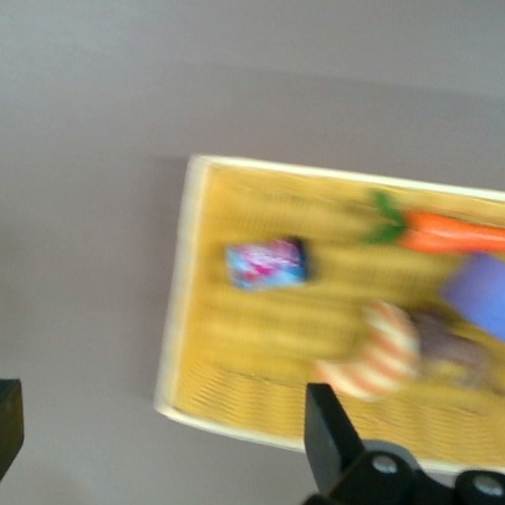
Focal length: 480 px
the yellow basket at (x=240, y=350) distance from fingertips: 15.7in
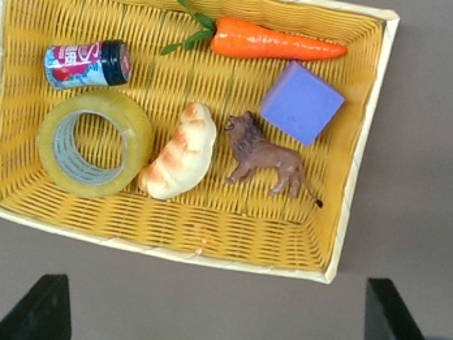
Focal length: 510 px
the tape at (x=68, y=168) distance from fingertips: 16.8in
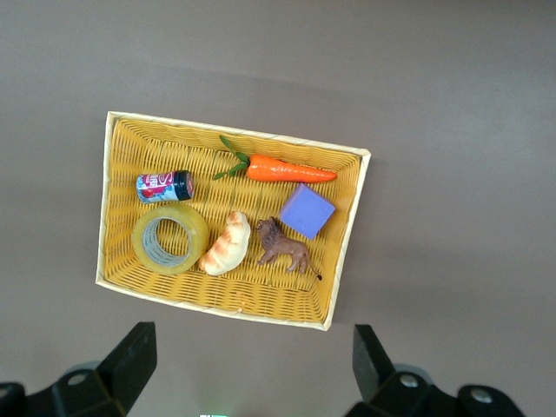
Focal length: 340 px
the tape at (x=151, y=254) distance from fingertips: 17.1in
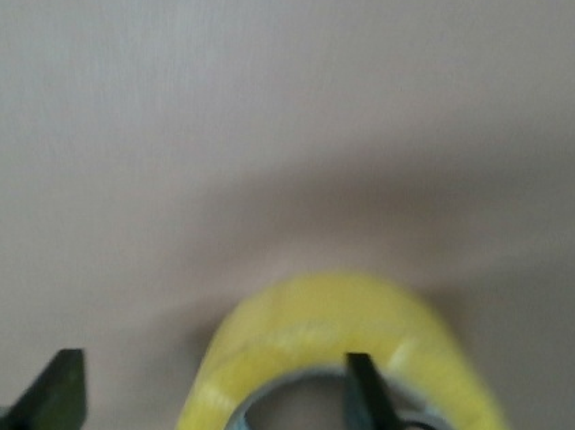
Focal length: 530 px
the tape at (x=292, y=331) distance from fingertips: 1.0in
